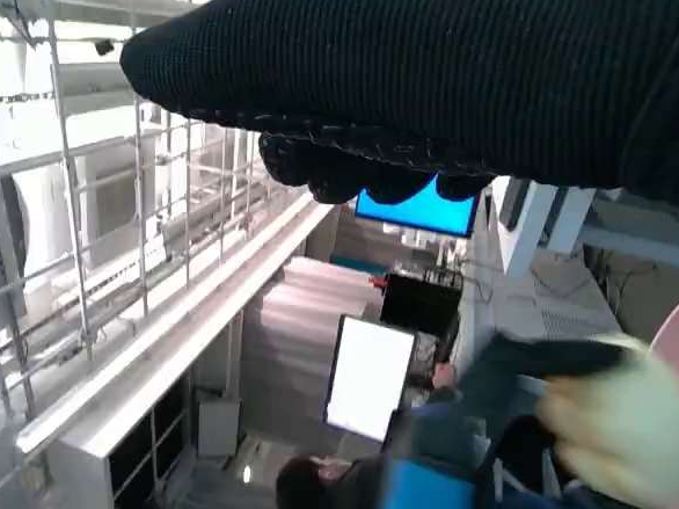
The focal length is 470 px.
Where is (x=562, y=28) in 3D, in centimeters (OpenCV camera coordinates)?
(2.9, -3.0, 6.1)

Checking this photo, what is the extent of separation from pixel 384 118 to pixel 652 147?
3.6cm

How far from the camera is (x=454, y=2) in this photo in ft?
0.210

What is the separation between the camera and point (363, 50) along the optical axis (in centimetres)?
6.7

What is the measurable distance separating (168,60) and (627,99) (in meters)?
0.067

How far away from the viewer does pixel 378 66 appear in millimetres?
67

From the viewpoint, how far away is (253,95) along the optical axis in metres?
0.073

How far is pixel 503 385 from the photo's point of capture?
162 millimetres

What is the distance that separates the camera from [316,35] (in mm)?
68

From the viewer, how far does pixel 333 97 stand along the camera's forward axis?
7.0 centimetres

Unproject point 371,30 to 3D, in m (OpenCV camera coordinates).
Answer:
(0.005, -0.032, 0.066)

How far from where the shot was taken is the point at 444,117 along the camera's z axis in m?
0.068

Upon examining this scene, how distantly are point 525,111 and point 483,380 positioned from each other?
120mm

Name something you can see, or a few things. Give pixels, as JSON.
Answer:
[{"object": "person", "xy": [315, 481]}]
